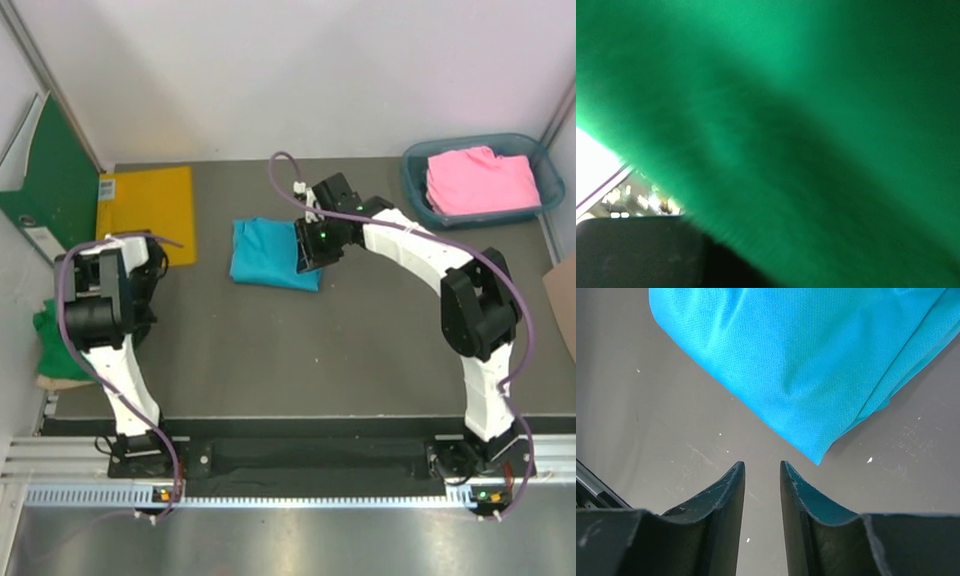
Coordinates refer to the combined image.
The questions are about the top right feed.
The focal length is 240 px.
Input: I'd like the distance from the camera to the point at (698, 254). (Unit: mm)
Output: 31 millimetres
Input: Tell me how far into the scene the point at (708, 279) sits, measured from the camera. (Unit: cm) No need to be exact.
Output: 3 centimetres
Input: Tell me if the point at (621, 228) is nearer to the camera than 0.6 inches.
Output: no
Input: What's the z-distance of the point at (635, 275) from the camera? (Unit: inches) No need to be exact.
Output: 1 inch
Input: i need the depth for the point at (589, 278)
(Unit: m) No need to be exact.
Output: 0.03 metres
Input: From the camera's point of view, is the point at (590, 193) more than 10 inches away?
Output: yes
